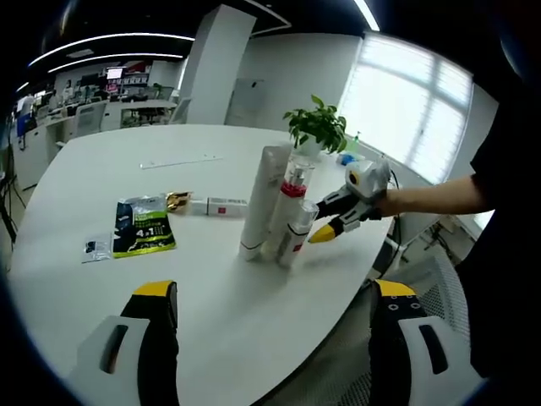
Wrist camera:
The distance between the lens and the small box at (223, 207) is 350 millimeters.
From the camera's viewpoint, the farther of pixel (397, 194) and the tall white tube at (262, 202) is pixel (397, 194).
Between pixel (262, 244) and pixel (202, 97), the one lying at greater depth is pixel (202, 97).
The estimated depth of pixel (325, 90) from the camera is 2247 millimeters.
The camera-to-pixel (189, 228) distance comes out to 302 millimeters.
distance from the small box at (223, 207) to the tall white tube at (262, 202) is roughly 151 millimeters
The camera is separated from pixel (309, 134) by 933 millimeters.
